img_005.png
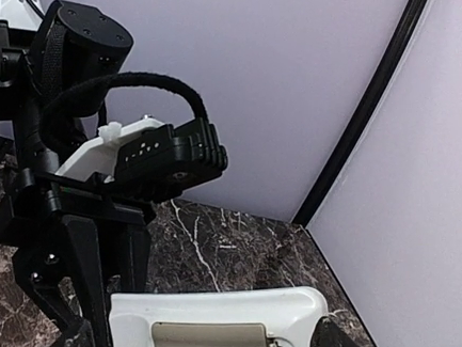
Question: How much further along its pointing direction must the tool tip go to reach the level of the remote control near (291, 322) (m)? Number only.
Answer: 0.025

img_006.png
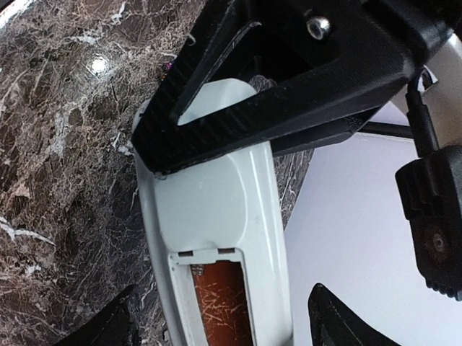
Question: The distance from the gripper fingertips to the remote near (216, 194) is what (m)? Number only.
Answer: 0.050

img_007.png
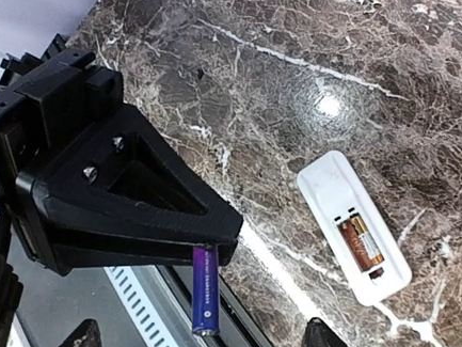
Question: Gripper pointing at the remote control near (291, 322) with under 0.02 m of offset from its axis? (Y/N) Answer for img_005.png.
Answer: N

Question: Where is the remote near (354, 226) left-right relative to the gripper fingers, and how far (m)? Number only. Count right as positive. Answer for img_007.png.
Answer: 0.123

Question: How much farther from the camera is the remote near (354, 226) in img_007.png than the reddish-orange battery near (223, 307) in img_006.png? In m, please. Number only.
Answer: 0.195

